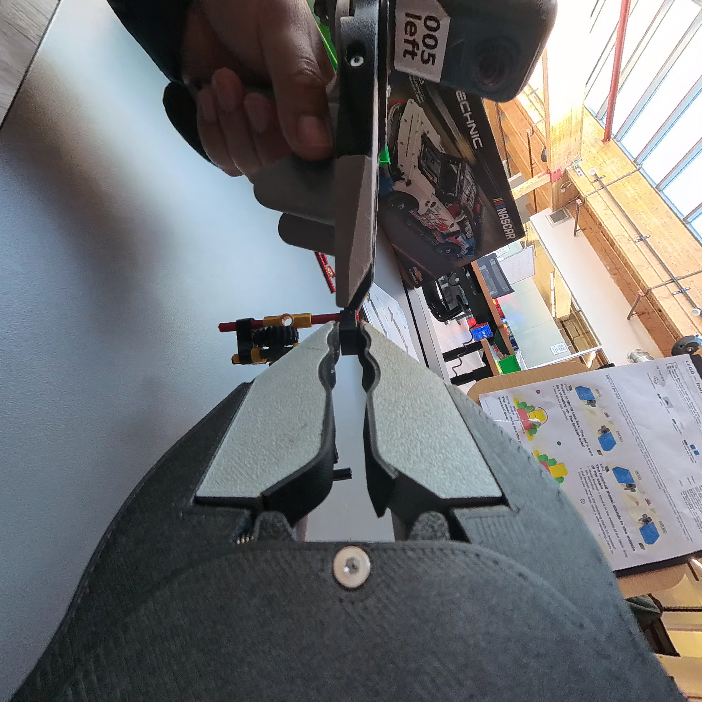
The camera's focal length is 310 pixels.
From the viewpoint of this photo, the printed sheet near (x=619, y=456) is 49 centimetres away.
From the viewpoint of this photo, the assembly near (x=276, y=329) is 15 centimetres away.
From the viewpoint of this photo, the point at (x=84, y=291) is 14 centimetres away.
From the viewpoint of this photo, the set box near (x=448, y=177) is 64 centimetres away.
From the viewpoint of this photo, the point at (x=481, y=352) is 220 centimetres away.
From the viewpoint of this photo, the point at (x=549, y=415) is 52 centimetres away.
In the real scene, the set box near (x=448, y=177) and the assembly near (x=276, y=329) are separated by 64 centimetres, point to point.
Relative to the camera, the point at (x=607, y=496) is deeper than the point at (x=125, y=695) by 44 centimetres.
